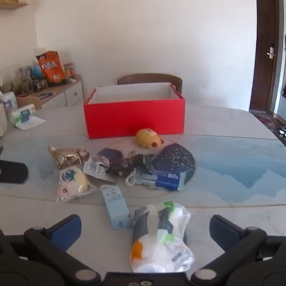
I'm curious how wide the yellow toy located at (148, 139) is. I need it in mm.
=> 48
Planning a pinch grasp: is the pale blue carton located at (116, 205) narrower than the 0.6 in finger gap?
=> nope
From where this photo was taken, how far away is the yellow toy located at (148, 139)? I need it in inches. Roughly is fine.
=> 19
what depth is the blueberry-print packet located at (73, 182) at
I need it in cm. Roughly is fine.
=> 36
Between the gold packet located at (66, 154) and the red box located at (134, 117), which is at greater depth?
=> red box
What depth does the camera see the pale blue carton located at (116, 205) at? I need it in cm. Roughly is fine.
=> 32
